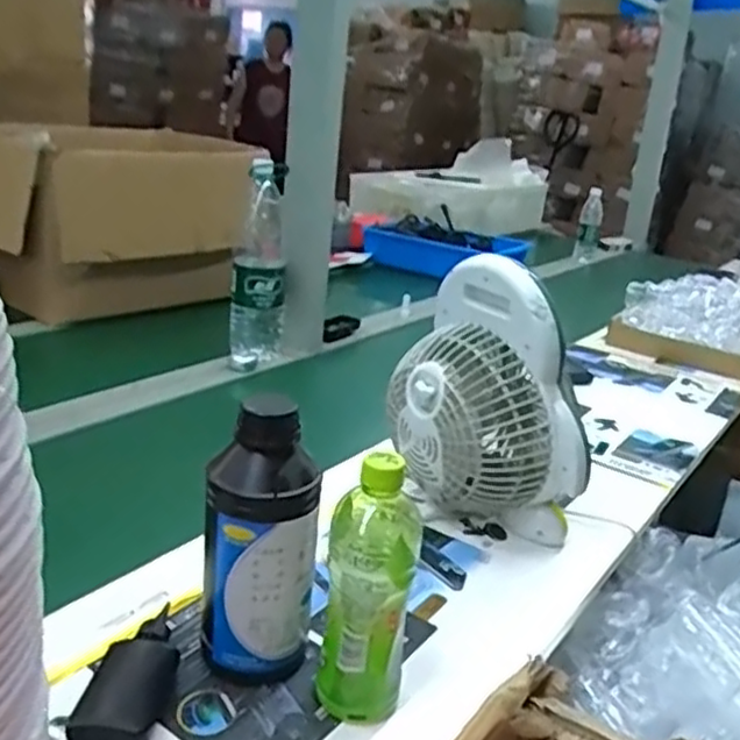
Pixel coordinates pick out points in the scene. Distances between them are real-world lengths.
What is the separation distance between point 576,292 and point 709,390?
3.765 ft

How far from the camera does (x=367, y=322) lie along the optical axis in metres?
1.541

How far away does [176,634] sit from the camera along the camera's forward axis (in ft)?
2.095

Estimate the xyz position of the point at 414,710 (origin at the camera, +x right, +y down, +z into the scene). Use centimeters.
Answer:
(3.4, 26.2, 59.0)

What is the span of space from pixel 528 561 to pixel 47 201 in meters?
0.901

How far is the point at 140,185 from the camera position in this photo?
1252mm

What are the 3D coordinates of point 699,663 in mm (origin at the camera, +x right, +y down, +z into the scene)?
(318, 283, 738)

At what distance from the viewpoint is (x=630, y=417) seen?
1.213m

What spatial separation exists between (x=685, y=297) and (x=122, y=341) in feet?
3.718

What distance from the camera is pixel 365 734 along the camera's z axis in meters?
0.565

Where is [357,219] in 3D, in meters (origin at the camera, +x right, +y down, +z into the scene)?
(-0.034, -0.423, 2.152)

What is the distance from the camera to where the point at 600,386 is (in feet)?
4.322

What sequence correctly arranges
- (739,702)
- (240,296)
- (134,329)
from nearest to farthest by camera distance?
1. (739,702)
2. (240,296)
3. (134,329)

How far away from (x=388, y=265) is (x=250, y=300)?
2.946ft

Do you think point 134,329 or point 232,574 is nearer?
point 232,574

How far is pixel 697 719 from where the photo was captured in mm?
729

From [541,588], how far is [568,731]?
0.194 meters

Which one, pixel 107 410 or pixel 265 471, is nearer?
pixel 265 471

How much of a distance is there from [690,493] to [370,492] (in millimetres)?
1190

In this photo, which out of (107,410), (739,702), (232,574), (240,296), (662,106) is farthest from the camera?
(662,106)

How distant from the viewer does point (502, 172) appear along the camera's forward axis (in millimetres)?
2612

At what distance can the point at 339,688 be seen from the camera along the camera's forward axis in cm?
56.3

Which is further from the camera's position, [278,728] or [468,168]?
[468,168]
